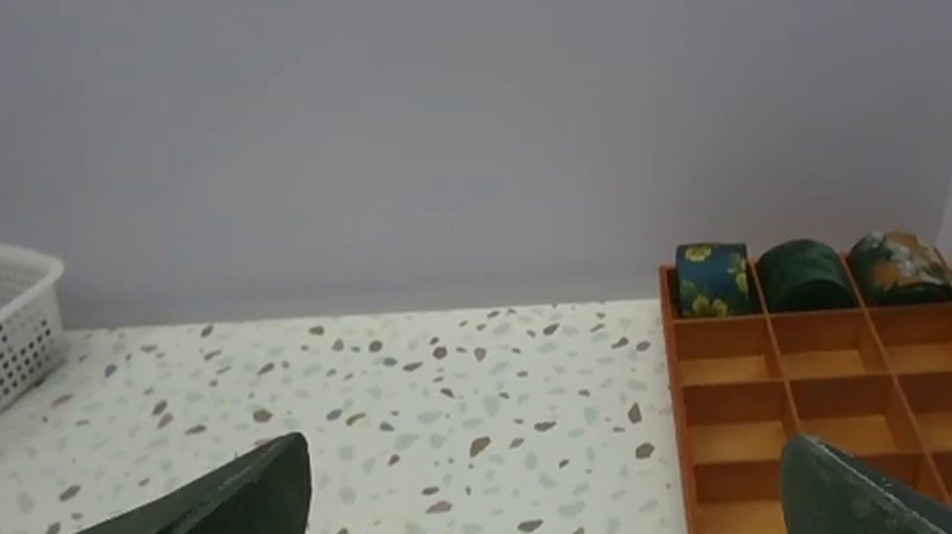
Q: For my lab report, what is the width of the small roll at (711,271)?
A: 2.3 inches
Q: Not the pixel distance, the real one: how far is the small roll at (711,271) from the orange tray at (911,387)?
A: 7.4 inches
